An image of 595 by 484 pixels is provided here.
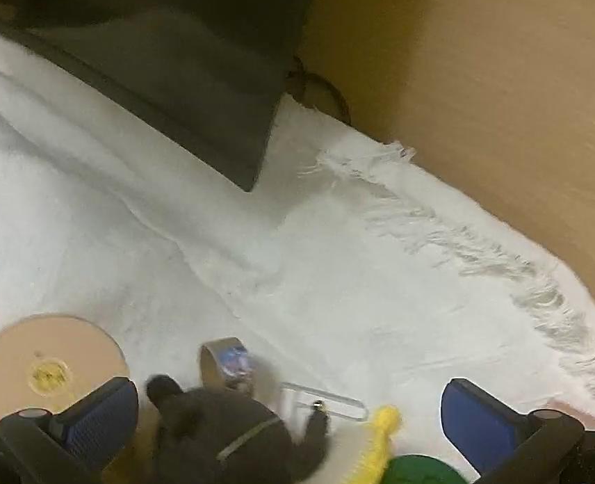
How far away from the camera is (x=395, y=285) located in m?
0.366

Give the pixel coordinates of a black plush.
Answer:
[225,452]

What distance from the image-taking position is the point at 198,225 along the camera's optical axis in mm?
384

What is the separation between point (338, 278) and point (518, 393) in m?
0.157

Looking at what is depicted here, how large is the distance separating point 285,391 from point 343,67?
261mm

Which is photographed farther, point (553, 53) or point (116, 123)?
point (116, 123)

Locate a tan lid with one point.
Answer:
[50, 369]

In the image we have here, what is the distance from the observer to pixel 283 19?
0.924 ft

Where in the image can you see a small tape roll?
(227,365)

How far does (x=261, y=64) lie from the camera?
0.303m

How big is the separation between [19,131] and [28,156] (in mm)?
61

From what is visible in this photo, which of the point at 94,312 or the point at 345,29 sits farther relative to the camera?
the point at 345,29

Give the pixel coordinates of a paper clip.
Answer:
(324, 401)

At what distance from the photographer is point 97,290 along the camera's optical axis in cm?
32.5

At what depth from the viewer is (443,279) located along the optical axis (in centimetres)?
35.7

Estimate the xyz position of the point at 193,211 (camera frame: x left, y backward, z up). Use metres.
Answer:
(0.080, -0.390, 0.024)

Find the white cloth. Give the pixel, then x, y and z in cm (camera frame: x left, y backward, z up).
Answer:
(140,224), at (11.7, -37.1, 1.4)

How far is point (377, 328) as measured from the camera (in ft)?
1.159

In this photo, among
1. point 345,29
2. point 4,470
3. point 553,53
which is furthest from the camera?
point 345,29

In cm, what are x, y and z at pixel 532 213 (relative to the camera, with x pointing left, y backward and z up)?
(-17.6, -35.7, 2.2)

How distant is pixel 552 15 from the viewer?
288 millimetres

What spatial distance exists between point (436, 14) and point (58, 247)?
320mm
